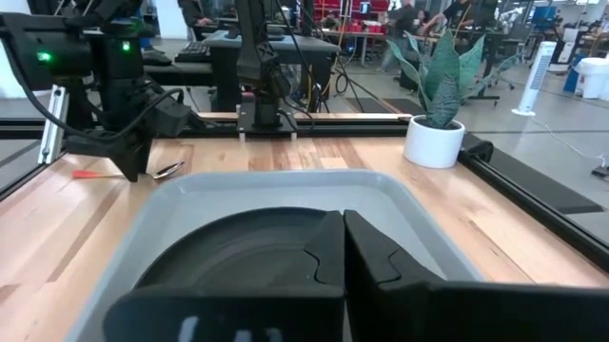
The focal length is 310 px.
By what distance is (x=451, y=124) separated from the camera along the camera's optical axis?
0.572 meters

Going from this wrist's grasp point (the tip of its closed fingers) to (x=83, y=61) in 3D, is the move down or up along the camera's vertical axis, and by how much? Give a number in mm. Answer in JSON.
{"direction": "up", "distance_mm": 148}

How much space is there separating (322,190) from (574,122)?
5.216m

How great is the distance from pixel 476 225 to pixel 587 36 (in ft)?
19.769

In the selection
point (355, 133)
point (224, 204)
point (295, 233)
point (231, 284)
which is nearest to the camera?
point (231, 284)

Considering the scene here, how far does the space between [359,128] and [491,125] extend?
4032mm

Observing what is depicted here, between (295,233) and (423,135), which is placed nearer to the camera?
(295,233)

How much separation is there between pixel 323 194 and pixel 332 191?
18 millimetres

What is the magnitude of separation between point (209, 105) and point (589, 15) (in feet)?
19.437

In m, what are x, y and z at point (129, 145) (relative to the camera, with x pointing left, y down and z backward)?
(0.233, -0.038, -0.400)

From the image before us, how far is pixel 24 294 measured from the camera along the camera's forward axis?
0.918 feet

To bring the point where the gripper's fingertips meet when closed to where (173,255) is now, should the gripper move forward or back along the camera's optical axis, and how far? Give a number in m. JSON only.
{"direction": "forward", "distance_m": 0.168}

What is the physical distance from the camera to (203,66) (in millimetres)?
1051

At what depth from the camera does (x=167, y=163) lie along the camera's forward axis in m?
0.530

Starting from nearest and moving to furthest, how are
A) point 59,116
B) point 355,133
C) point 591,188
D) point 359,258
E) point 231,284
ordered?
point 359,258
point 231,284
point 59,116
point 355,133
point 591,188

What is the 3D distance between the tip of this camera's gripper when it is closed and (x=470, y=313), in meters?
0.074

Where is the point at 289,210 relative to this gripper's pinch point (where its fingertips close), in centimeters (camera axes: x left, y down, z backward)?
(3.2, 2.1, -23.9)

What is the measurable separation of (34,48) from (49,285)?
237 mm

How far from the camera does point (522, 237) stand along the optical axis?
38.9 cm

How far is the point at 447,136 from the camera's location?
21.22 inches

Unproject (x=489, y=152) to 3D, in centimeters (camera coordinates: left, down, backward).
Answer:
(-35.0, -4.4, -59.8)

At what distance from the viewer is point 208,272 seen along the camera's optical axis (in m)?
0.288

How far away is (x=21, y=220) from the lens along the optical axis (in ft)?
1.224

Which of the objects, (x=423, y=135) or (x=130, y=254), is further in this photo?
(x=423, y=135)

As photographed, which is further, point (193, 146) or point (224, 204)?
point (193, 146)

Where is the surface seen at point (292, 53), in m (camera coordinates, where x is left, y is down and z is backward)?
(0.059, -0.435, -1.106)

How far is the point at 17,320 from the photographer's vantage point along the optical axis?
25.7 centimetres
